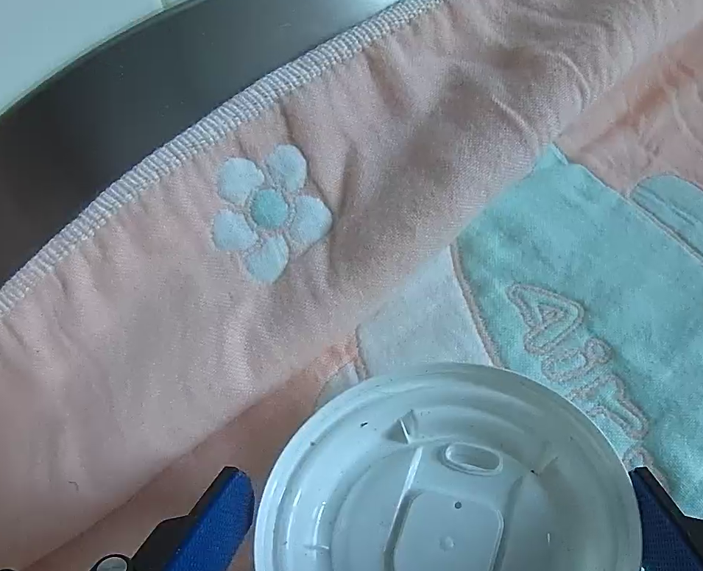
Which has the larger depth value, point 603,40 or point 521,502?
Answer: It would be point 603,40.
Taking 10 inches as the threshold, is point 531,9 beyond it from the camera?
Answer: Nope.
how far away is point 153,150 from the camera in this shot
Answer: It's 5 inches away.
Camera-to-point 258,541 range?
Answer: Approximately 4 inches.
